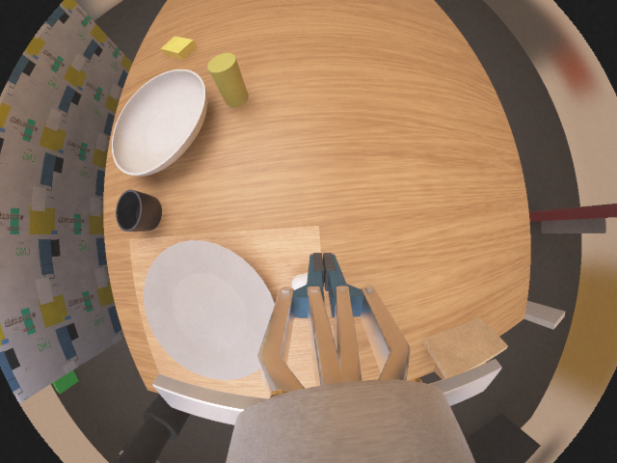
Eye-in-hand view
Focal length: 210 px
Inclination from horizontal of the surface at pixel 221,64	0 deg
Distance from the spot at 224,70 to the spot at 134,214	23.6 centimetres
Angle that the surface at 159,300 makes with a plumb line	66 deg
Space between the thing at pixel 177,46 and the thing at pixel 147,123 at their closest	7.8 centimetres
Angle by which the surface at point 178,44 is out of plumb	89 deg
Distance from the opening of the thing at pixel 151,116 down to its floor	4.4 centimetres
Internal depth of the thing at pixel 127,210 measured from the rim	4.2 centimetres
